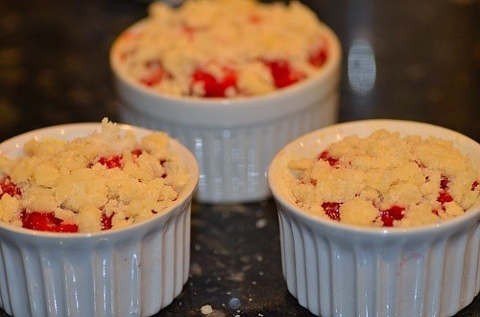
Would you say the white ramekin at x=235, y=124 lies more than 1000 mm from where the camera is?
No
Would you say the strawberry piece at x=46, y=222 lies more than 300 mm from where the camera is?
Yes
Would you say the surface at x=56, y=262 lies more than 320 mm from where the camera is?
Yes
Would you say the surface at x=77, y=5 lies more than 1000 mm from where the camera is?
No
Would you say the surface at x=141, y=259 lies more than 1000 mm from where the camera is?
No
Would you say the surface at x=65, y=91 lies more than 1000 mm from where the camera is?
No
